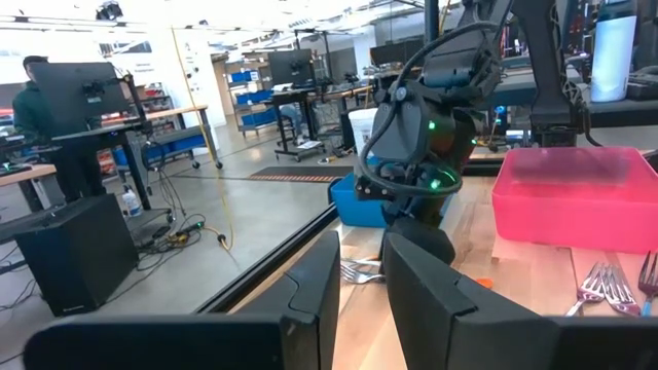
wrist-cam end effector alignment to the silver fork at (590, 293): Right 25.3 cm, down 16.0 cm.
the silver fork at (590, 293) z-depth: 33.6 cm.
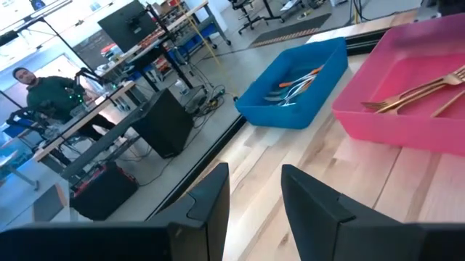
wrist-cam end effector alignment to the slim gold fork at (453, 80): Right 32.4 cm, up 1.0 cm.
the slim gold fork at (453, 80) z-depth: 35.7 cm.
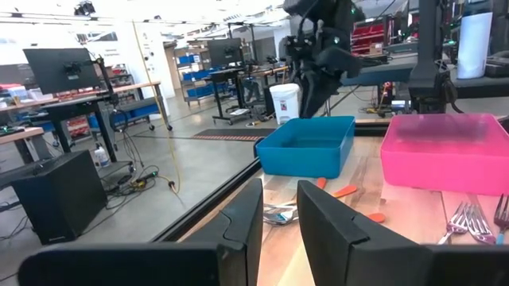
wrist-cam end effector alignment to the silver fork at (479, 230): Right 27.4 cm, down 15.8 cm.
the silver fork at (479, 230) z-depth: 32.6 cm.
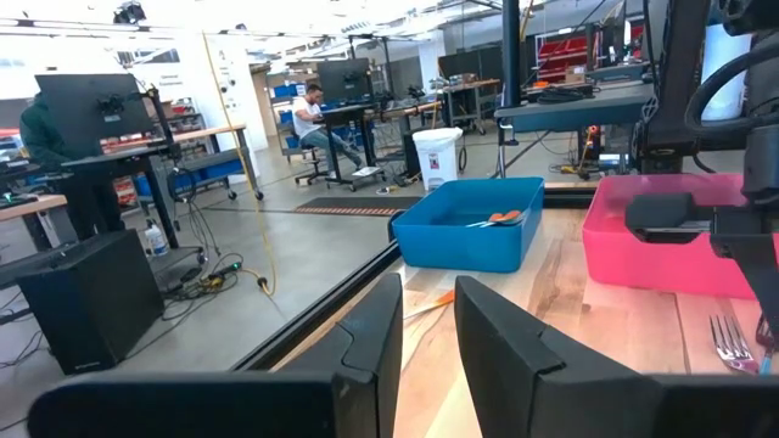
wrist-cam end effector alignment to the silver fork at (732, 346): Right 27.9 cm, down 15.8 cm.
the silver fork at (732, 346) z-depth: 33.3 cm.
